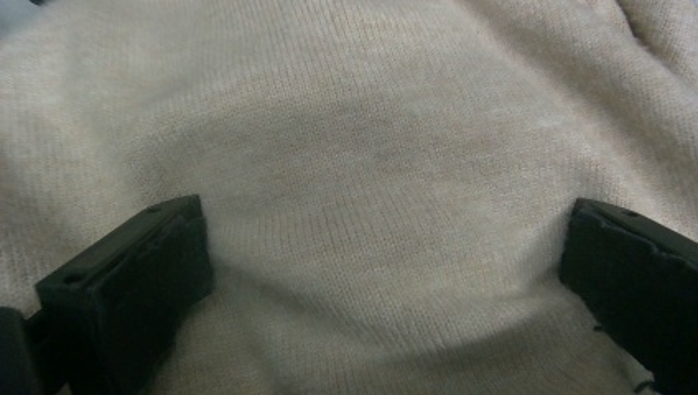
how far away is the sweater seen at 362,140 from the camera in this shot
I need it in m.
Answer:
I'd say 0.094 metres.
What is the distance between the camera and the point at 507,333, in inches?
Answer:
The depth is 3.4 inches.
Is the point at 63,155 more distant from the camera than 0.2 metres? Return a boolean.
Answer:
false
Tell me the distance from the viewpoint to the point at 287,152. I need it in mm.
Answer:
It's 93 millimetres away.
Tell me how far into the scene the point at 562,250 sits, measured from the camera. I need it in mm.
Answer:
Close to 93 millimetres.
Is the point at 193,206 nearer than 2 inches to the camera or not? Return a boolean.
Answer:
false
